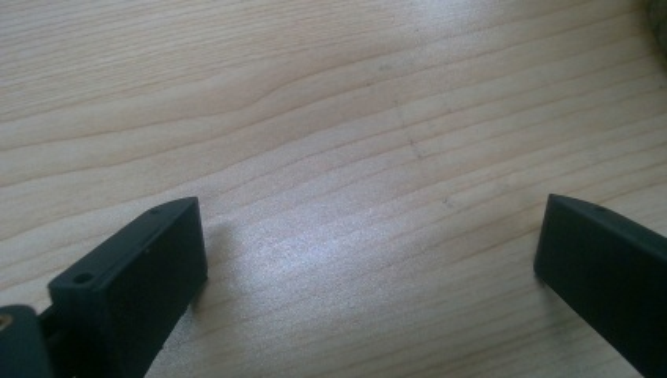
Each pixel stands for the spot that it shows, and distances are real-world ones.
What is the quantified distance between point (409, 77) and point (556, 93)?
0.169 feet

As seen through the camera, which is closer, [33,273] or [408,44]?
[33,273]

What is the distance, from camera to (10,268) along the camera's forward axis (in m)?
0.10

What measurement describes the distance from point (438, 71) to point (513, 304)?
80mm

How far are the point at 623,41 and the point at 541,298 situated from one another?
0.10 meters

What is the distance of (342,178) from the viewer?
0.11 metres

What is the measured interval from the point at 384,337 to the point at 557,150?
0.08 meters

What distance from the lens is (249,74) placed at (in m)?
0.12

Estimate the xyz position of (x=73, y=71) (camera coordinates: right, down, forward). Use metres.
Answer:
(-0.095, -0.043, 0.123)

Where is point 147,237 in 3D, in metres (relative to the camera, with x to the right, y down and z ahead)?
(-0.036, 0.009, 0.065)

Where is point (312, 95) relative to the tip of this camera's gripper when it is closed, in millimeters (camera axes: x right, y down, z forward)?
(-17, -40, 5)

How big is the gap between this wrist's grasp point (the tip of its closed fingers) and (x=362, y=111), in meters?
0.03

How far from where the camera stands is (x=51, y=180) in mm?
108

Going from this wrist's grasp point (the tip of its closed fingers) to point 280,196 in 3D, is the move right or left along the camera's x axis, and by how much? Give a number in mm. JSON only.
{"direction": "left", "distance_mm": 26}

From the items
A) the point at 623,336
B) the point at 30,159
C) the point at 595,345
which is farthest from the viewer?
the point at 30,159

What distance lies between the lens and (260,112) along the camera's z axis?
0.382 ft

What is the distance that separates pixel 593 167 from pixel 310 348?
0.10 meters

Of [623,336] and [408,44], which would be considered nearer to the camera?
[623,336]

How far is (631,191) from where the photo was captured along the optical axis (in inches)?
4.17

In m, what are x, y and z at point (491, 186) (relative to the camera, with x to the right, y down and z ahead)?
(0.049, -0.001, 0.106)

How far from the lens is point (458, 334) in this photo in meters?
0.09

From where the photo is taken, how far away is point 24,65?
12.4 centimetres

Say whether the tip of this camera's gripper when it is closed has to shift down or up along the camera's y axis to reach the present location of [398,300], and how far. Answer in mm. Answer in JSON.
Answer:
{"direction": "down", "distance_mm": 23}

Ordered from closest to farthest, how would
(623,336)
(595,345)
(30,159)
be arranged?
(623,336), (595,345), (30,159)

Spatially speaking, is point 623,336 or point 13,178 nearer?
point 623,336

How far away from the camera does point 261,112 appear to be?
117 millimetres
